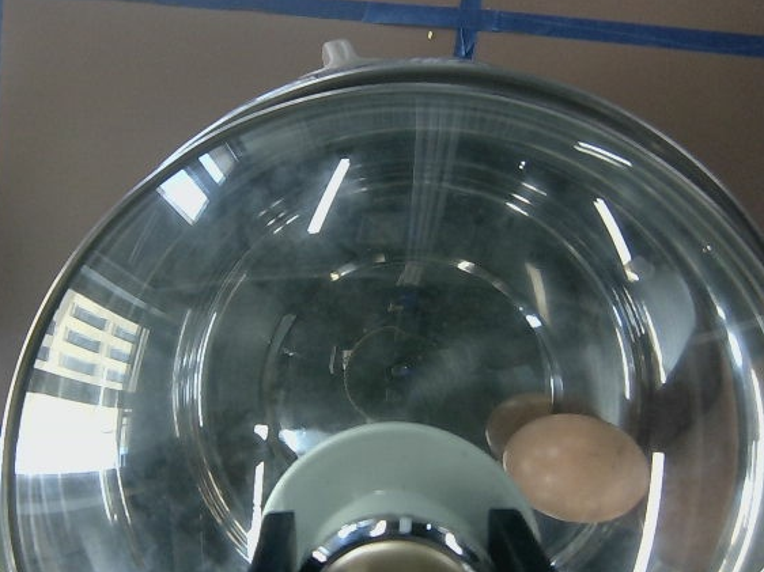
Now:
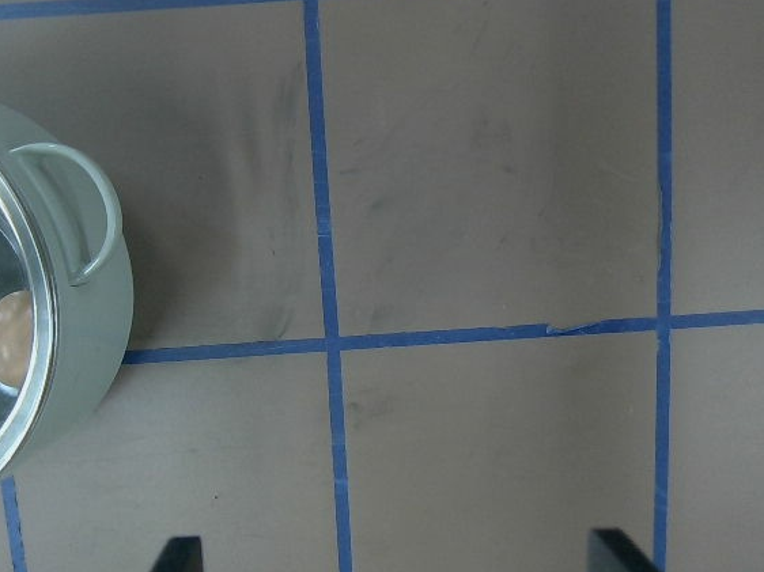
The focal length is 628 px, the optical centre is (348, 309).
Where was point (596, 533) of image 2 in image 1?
on the gripper
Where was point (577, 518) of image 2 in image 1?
out of view
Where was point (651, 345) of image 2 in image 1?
out of view
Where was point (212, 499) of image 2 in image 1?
out of view
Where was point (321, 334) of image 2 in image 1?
out of view
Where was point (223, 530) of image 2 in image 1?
out of view
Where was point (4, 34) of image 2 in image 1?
[544, 56]
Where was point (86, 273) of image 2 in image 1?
out of view
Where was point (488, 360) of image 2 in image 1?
out of view
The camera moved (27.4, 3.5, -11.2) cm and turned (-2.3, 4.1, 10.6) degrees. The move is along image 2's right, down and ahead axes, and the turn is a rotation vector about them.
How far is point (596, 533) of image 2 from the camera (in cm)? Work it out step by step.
In image 1: it moves with the camera, so can't triangulate
Depth: about 14.1 cm
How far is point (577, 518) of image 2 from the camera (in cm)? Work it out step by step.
In image 1: out of view, so can't triangulate
Depth: about 46.4 cm
